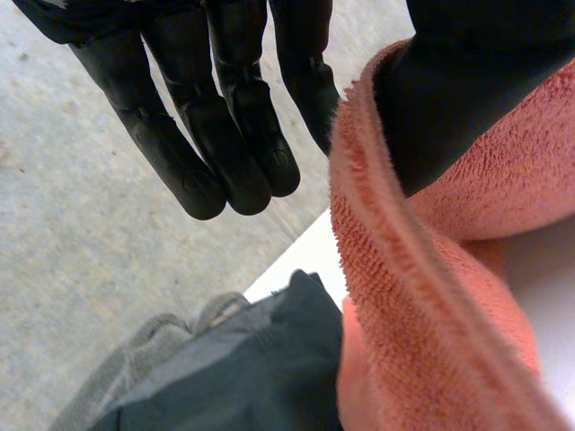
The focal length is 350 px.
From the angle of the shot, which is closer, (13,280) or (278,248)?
(13,280)

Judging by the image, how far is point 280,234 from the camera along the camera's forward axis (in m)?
0.658

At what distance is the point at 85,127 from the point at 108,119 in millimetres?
34

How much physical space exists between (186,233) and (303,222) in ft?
0.708

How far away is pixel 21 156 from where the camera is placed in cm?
50.0

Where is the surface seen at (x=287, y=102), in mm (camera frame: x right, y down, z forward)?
(-1, -213, 648)

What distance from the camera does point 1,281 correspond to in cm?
50.0

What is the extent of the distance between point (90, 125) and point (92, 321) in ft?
0.993

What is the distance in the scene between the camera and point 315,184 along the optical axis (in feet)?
2.229

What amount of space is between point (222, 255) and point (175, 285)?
92mm

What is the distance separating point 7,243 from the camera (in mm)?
499

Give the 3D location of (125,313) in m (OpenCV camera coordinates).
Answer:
(-0.263, 0.154, 0.565)

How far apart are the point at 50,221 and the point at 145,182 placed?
0.478ft

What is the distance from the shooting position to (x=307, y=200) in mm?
675

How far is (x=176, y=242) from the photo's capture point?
0.589m

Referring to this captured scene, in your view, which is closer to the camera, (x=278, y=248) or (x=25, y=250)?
(x=25, y=250)

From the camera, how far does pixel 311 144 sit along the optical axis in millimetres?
671

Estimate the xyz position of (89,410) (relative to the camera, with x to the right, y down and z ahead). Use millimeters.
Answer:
(-184, 178, 323)

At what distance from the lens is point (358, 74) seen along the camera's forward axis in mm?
699

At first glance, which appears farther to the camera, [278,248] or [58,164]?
[278,248]

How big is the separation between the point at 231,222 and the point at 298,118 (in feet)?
0.758
